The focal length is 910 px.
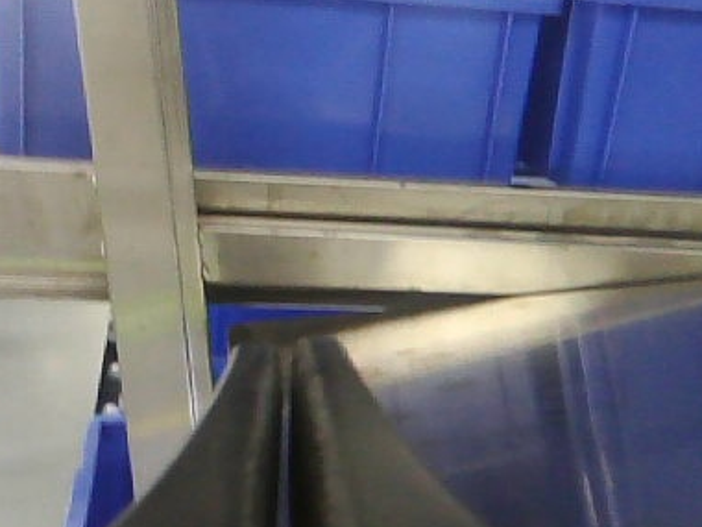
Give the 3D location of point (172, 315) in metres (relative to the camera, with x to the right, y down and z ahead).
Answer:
(-0.123, 0.036, 0.628)

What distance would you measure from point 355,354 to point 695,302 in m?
0.250

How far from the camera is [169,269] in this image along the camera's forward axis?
24.29 inches

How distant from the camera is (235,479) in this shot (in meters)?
0.085

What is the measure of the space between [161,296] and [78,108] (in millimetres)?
174

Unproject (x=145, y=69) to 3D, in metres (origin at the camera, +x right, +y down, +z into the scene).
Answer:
(-0.133, -0.125, 0.570)

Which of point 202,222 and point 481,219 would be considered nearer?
point 202,222

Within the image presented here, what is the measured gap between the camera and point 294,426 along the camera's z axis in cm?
10.1

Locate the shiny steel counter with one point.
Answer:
(603, 400)

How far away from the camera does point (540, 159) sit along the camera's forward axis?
31.72 inches

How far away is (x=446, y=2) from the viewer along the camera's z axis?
714 mm

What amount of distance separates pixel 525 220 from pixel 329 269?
165mm

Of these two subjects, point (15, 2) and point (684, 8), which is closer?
point (15, 2)

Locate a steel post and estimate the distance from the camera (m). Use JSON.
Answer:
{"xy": [128, 102], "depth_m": 0.575}

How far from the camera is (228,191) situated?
2.188ft

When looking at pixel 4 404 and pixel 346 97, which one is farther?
pixel 4 404

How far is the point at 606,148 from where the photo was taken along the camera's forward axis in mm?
761

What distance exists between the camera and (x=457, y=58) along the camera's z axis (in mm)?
750

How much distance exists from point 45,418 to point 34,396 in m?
0.130
